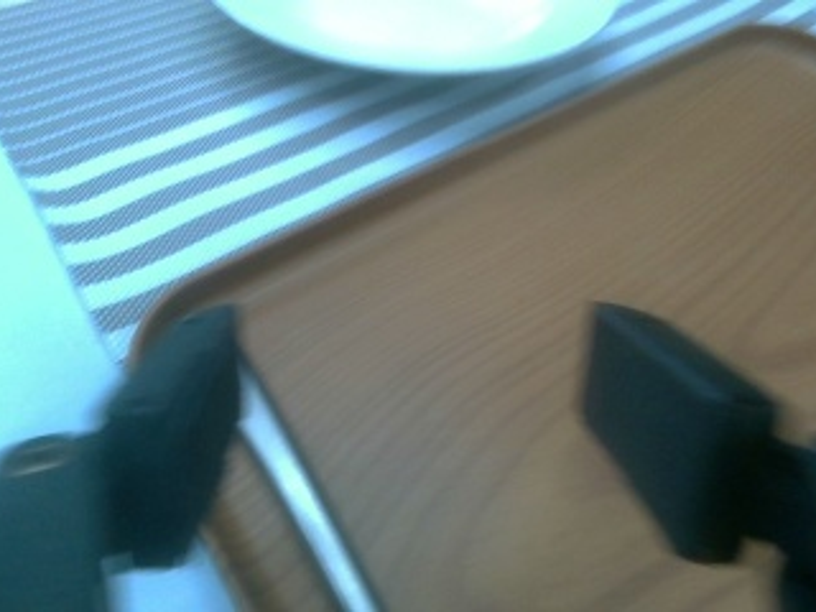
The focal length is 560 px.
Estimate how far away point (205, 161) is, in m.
0.234
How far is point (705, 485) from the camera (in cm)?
7.0
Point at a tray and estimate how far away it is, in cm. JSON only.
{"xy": [687, 200], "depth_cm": 22.8}
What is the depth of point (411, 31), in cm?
29.4
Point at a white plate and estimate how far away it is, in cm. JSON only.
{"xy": [429, 36], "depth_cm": 29.0}
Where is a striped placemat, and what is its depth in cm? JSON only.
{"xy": [189, 138], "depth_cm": 24.2}
